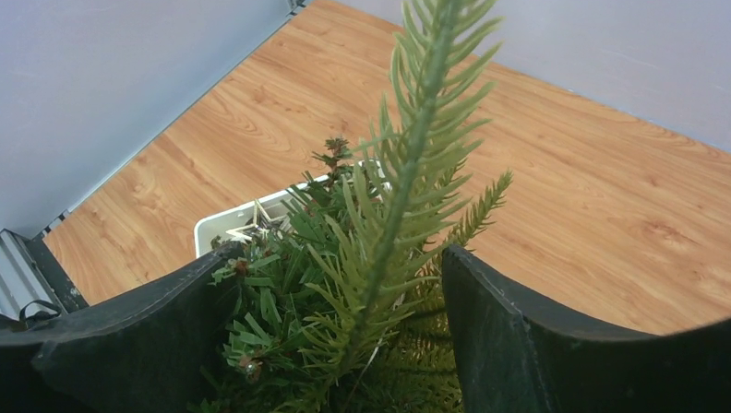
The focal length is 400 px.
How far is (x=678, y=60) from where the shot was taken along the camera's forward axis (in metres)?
0.478

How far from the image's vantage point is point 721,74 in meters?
0.461

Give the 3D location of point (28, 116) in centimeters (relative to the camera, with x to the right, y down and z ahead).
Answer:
(-54.1, -14.4, 61.4)

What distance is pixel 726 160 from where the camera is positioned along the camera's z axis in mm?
516

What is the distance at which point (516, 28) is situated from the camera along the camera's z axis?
0.588 meters

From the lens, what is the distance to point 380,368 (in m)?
0.137

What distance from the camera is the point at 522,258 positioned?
19.70 inches

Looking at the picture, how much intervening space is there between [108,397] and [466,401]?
93 millimetres

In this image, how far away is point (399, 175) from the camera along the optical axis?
0.107 metres

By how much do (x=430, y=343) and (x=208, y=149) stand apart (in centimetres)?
63.5

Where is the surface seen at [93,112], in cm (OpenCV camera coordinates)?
(-48.4, -16.7, 68.5)

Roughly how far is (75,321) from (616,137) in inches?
25.29

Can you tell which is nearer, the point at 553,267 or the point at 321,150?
the point at 553,267

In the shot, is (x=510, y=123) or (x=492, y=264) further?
(x=510, y=123)

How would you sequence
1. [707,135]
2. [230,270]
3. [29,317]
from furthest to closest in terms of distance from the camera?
[29,317], [707,135], [230,270]

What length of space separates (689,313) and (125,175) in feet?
2.741

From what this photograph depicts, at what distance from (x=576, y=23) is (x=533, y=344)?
0.579 m

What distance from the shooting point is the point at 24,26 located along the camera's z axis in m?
0.555

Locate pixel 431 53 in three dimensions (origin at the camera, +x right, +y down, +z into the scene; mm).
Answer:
(16, -37, 95)

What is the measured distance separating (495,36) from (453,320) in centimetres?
60.9

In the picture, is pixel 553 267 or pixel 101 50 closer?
pixel 553 267

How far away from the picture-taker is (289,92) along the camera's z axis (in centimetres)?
71.6

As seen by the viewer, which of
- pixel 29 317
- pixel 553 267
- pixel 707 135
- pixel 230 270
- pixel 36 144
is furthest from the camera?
pixel 36 144
